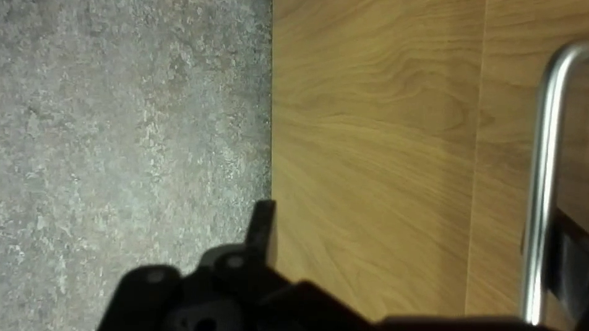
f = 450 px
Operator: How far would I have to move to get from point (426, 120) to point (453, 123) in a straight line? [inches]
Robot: about 1.2 inches
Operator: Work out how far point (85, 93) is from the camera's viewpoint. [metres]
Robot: about 0.783 metres
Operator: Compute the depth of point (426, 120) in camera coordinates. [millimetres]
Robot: about 285 millimetres
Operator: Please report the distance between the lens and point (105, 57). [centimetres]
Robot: about 77.9 centimetres
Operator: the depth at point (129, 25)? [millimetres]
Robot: about 779 millimetres
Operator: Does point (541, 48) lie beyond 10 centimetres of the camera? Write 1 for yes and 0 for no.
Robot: 1
